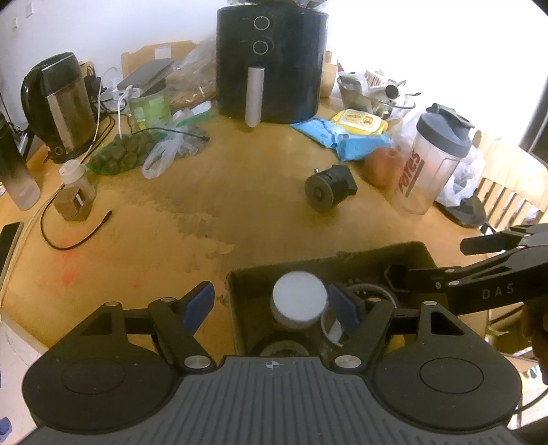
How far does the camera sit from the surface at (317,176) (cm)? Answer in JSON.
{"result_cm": 36.5}
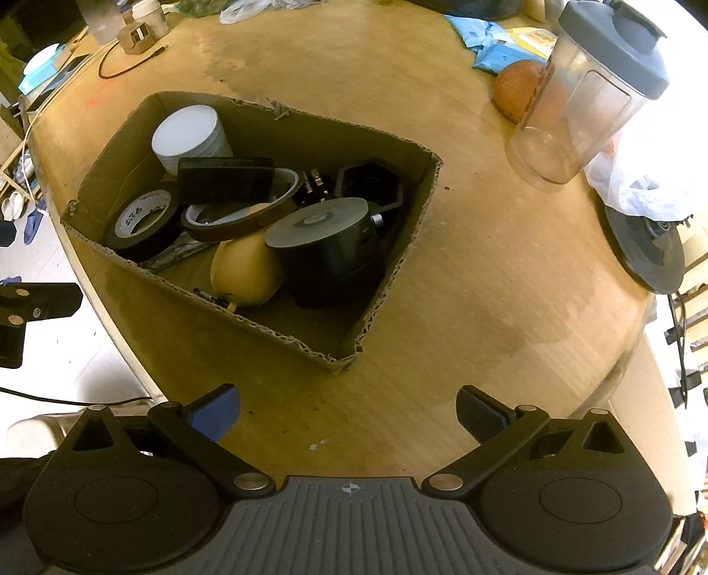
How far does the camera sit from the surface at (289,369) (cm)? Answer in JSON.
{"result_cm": 21.7}
